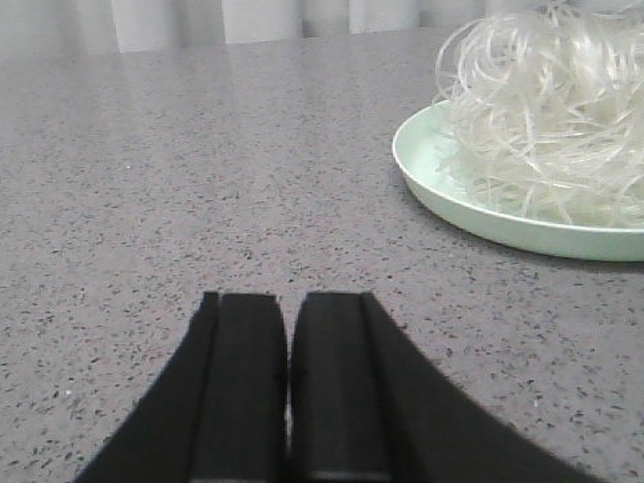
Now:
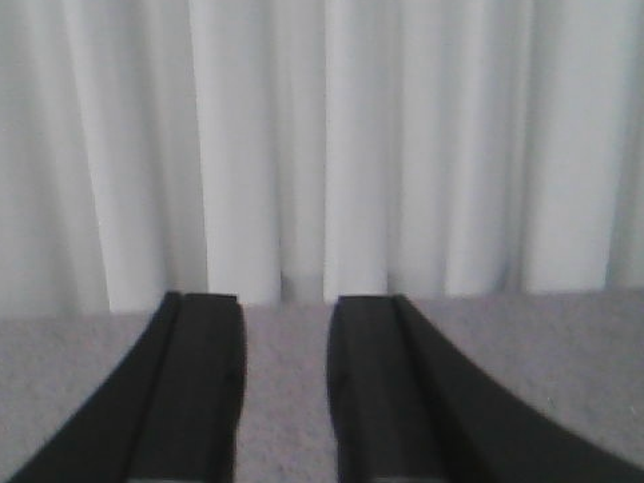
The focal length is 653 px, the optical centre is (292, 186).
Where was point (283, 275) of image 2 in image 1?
[305, 20]
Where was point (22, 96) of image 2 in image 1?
out of view
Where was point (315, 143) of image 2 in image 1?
out of view
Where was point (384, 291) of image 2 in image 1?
[415, 28]
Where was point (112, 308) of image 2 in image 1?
[121, 48]
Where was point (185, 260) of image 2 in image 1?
[197, 1]
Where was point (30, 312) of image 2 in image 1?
[35, 61]
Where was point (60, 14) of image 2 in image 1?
out of view
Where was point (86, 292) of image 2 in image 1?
[93, 41]
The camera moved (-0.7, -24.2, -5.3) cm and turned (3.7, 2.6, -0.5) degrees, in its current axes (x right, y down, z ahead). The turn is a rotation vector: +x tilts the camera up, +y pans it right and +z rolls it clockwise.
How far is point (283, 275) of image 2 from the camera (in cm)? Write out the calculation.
In image 1: (305, 20)
Lens distortion: small
With the camera's turn undone = (305, 20) rotated by (-3.7, -2.6, 0.5) degrees = (277, 64)
Shift in y = 64 - 275 = -211 px
Pixels from centre = 64 - 186 = -122 px
Depth = (focal length · move down - pixels from centre · move ahead) / shift = (653 · (-24.2) - (-122) · (-5.3)) / (-211) = (-15802.6 - 646.6) / (-211) = -16449.2 / (-211) = 78.0 cm
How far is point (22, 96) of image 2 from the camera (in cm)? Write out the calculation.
In image 1: out of view, so can't triangulate
Depth ≈ 68.8 cm
